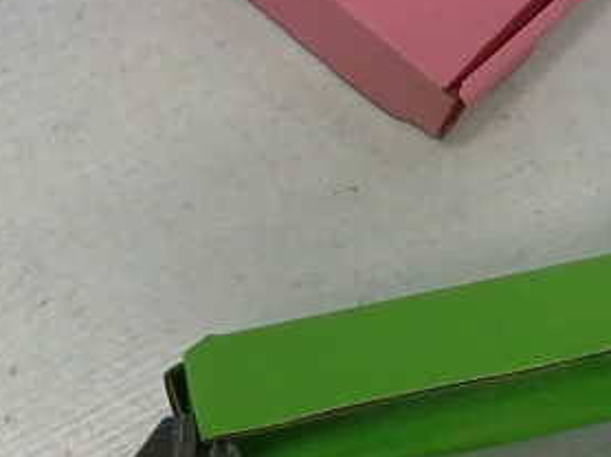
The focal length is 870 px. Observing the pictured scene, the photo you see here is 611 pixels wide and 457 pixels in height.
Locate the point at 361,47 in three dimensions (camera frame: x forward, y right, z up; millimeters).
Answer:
(245, 15, 48)

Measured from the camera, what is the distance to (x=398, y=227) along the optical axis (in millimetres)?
247

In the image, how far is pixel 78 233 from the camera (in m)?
0.239

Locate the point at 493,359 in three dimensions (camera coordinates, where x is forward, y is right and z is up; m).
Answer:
(0.144, 0.031, -0.022)

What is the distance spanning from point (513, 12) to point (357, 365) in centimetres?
13.4

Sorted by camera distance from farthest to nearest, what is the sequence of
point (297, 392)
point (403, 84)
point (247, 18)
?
point (247, 18) > point (403, 84) > point (297, 392)

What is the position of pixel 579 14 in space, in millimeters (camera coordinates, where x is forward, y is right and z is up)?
(273, 80, 62)

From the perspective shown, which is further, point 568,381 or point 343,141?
point 343,141

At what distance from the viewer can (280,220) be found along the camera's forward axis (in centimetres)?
24.5

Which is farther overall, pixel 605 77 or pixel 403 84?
pixel 605 77

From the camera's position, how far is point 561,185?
25.5cm

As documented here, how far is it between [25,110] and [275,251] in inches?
3.28

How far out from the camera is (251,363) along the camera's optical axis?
14.8 cm

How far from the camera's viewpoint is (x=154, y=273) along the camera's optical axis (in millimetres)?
237

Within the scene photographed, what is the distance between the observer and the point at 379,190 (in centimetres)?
25.0

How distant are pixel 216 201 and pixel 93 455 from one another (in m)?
0.078

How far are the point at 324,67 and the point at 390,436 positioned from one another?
0.138 m

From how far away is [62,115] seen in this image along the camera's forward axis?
0.250 metres

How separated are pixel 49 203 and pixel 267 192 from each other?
0.061 metres

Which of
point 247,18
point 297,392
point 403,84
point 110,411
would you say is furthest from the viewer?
point 247,18

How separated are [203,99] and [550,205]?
0.337ft

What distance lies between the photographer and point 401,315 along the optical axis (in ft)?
0.503

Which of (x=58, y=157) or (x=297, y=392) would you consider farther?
(x=58, y=157)
